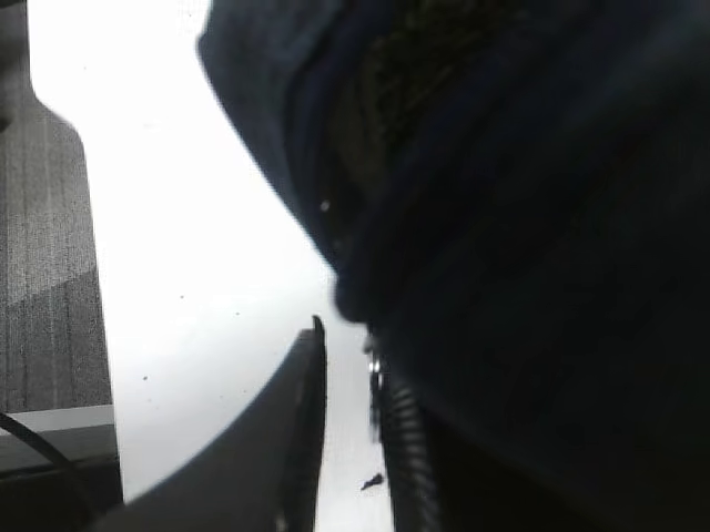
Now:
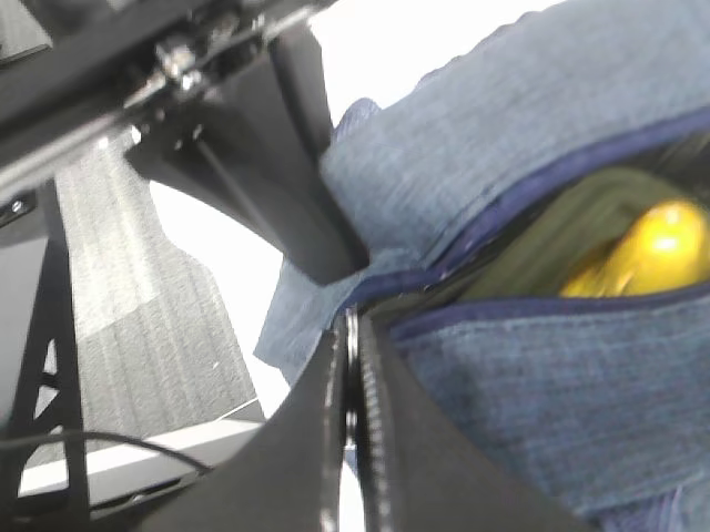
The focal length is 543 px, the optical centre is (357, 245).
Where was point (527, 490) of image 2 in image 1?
on the gripper
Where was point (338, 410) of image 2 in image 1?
on the gripper
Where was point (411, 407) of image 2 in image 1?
on the gripper
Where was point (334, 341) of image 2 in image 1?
on the gripper
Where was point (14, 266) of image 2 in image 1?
out of view
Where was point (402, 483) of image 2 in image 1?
on the gripper
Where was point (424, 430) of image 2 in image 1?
on the gripper
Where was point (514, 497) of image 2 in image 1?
on the gripper
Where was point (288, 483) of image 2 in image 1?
on the gripper
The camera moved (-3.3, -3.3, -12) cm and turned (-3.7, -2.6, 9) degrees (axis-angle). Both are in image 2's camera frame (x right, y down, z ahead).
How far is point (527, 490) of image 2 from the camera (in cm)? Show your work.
In image 1: it moves with the camera, so can't triangulate
Depth ≈ 6.4 cm
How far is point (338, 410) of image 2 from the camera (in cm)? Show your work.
In image 1: it moves with the camera, so can't triangulate
Depth ≈ 8.6 cm
